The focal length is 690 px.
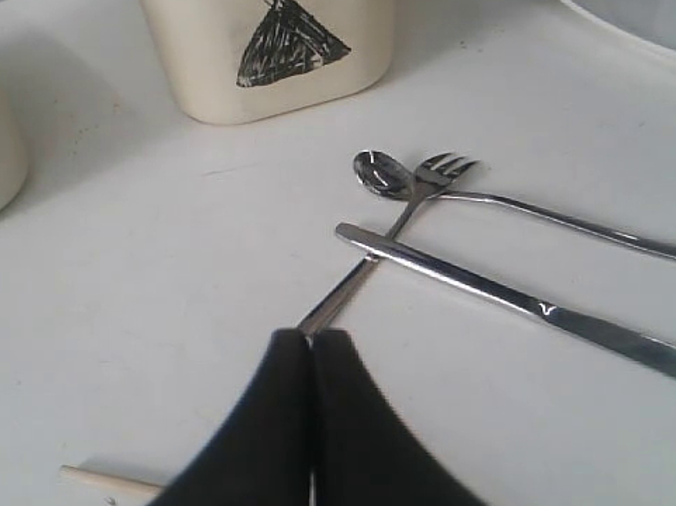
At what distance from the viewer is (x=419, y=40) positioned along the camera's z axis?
0.511 metres

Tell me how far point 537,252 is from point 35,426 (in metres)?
0.241

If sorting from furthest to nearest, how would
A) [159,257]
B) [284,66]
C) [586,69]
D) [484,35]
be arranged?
[484,35], [586,69], [284,66], [159,257]

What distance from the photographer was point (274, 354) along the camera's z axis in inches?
4.12

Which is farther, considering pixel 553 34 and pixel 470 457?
pixel 553 34

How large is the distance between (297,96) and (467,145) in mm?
113

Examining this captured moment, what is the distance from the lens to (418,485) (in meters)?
0.075

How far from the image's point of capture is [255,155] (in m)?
0.424

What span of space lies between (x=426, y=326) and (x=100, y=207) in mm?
206

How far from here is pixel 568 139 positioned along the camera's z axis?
1.336 feet

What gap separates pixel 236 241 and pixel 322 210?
0.050m

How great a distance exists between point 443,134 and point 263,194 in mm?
118

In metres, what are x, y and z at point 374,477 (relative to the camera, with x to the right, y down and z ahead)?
(0.004, 0.024, 0.076)

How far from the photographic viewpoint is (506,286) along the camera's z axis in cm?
33.0

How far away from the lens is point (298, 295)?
33.5 cm

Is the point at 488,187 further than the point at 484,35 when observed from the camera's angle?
No

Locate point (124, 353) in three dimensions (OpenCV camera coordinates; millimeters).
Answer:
(-98, 46, 318)

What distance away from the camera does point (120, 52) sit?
0.542 m

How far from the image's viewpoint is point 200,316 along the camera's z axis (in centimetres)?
33.1

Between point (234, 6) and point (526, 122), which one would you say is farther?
point (526, 122)

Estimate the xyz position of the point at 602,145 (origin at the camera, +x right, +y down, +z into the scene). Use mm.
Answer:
(150, -62, 400)

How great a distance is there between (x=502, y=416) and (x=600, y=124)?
0.213 meters

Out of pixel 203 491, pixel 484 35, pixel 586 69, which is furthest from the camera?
pixel 484 35
